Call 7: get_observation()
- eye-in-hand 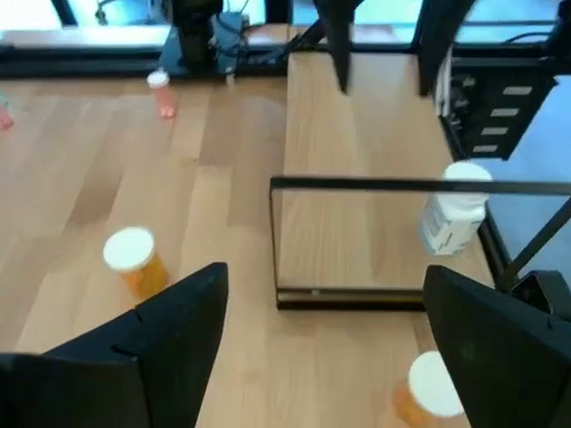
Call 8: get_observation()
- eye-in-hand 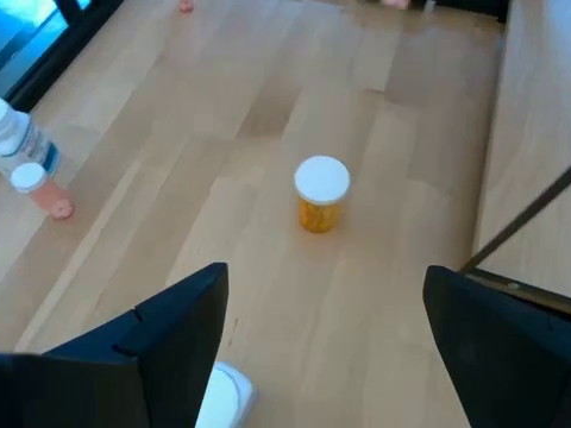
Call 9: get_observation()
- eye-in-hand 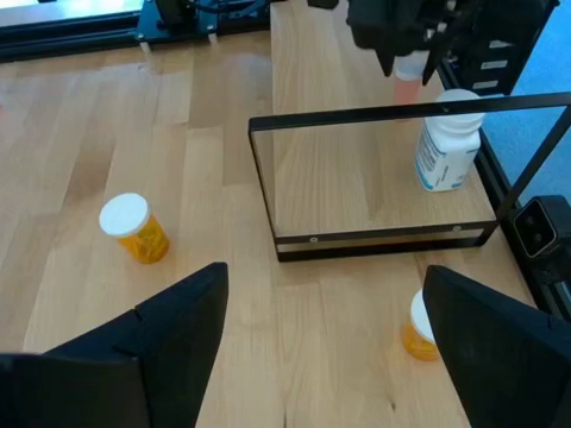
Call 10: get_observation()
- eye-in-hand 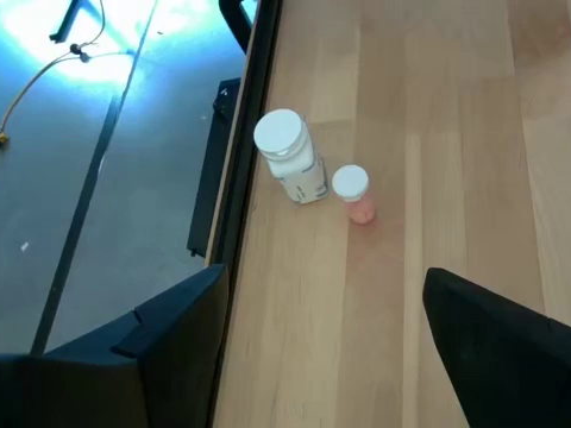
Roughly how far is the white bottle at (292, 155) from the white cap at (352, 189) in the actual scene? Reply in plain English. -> A string stretched from the white bottle at (292, 155) to the white cap at (352, 189) would measure 53 mm.
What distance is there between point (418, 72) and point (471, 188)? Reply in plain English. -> Measured in 3D, the distance from point (418, 72) to point (471, 188) is 135 mm.
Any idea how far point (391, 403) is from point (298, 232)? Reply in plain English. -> A string stretched from point (391, 403) to point (298, 232) would measure 155 mm.
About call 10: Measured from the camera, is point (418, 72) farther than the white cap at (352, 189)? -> yes
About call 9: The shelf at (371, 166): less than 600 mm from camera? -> yes
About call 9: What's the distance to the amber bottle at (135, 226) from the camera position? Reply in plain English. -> The amber bottle at (135, 226) appears at a camera distance of 342 mm.
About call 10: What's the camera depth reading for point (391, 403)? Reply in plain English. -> As far as I can tell, point (391, 403) is 270 mm from the camera.
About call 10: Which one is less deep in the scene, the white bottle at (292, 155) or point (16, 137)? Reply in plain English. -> Comparing how far the white bottle at (292, 155) and point (16, 137) are from the camera, the nearer is the white bottle at (292, 155).
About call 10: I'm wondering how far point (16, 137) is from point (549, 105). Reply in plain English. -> The distance from point (549, 105) to point (16, 137) is 2530 mm.
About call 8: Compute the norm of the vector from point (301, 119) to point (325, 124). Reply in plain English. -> The estimated distance from point (325, 124) to point (301, 119) is 28 mm.
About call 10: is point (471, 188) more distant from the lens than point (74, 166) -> no
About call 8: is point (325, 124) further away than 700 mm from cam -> no
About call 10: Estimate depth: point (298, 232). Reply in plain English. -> The z-distance from the camera to point (298, 232) is 348 mm.
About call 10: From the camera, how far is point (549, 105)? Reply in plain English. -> In camera coordinates, point (549, 105) has a depth of 314 mm.
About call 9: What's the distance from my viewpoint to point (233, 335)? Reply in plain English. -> Point (233, 335) appears at a camera distance of 347 mm.
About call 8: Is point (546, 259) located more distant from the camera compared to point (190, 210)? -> no
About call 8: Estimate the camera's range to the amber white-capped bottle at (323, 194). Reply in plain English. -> The depth of the amber white-capped bottle at (323, 194) is 311 mm.
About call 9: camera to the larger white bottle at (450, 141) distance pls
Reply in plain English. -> From the lens, the larger white bottle at (450, 141) is about 309 mm away.
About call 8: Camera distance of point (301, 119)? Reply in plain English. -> Looking through the camera, point (301, 119) is about 438 mm away.
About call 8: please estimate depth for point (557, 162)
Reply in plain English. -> Along the camera's viewing axis, point (557, 162) is 349 mm out.
